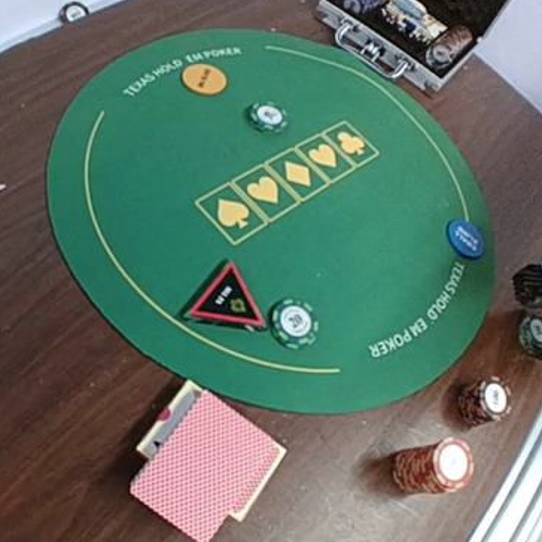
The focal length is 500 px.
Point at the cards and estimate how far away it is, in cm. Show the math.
Pixel: (209, 468)
Endpoints: (164, 518), (239, 414)
Size in pixels = √((239 - 164)² + (518 - 414)²) = 128 px
Actual size ≈ 8.9 cm
Depth = focal length · actual size / size in pixels = 500 · 8.9 / 128 = 34.8 cm
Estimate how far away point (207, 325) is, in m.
0.406
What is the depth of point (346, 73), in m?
0.562
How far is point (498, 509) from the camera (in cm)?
40.2
